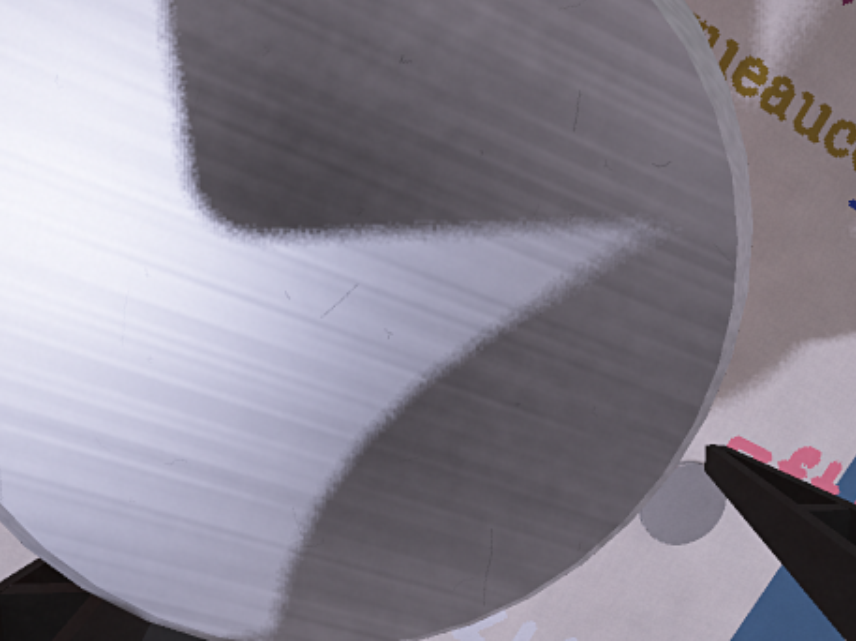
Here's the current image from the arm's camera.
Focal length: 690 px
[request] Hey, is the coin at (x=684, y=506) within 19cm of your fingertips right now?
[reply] Yes.
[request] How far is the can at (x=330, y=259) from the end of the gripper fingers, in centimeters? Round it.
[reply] 9cm.
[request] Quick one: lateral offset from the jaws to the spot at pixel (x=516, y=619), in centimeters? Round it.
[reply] 2cm to the right.
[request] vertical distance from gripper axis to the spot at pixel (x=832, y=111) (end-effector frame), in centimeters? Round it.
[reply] 7cm up.
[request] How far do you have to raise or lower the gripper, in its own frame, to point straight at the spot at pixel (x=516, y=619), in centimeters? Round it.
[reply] 7cm down.
